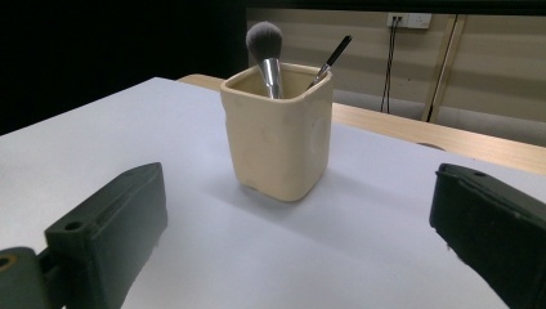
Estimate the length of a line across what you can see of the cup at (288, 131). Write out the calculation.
Real size: about 9.4 cm
Edges: (227, 131), (329, 131)
Size in the image = 329 - 227 = 102 px
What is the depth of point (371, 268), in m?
0.210
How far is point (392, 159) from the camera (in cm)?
31.7
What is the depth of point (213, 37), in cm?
140.7
